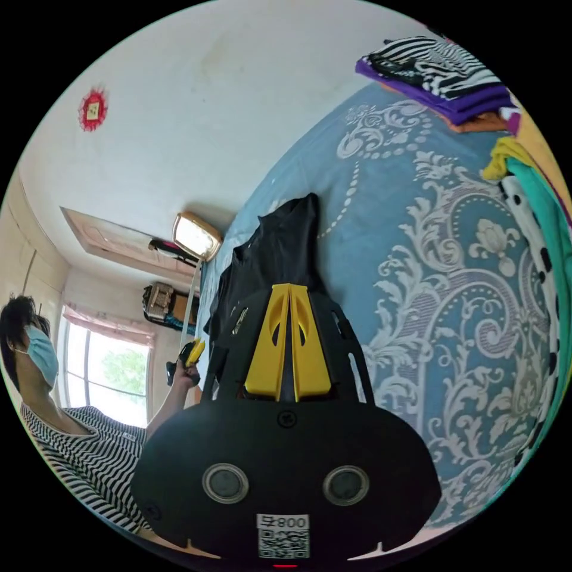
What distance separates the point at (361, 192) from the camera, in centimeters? Approx. 26 centimeters.
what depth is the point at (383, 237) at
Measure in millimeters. Approx. 208 millimeters.
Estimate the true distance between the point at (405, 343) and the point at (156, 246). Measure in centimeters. Approx. 192 centimeters.
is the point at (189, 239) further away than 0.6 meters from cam Yes.
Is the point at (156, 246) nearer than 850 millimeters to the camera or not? No.
